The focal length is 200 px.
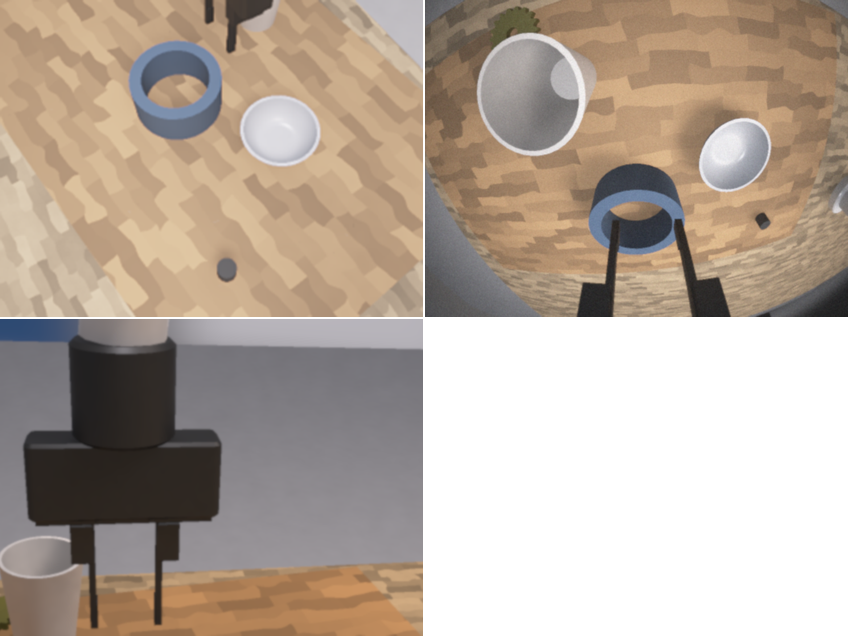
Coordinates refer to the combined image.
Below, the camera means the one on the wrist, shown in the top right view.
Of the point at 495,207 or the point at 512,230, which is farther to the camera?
the point at 512,230

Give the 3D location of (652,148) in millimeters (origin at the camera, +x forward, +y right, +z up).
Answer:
(213, 17, 10)

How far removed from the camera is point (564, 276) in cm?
34.5

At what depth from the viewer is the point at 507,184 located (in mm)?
232

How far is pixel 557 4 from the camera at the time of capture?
13.8 centimetres

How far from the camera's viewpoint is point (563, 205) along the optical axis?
25.0 cm

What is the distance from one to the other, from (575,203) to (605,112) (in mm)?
127

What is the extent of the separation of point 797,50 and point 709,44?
118 mm

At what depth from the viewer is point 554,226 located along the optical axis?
0.884 feet

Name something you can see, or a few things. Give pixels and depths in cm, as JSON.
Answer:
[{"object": "cap", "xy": [762, 220], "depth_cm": 25.8}, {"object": "gear", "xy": [512, 22], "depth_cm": 13.5}, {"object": "bowl", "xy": [734, 155], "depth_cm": 21.5}, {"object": "cup", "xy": [534, 92], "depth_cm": 14.5}]

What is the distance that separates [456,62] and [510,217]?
0.236 meters

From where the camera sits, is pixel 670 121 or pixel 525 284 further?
pixel 525 284

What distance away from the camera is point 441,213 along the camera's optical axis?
47.08 inches

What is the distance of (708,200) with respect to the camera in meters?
0.251

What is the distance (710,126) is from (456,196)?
1.333 ft

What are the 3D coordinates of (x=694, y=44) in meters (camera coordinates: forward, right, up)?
(0.162, 0.055, 0.107)

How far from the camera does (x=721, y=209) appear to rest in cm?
26.0

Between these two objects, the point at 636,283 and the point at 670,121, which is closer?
the point at 670,121
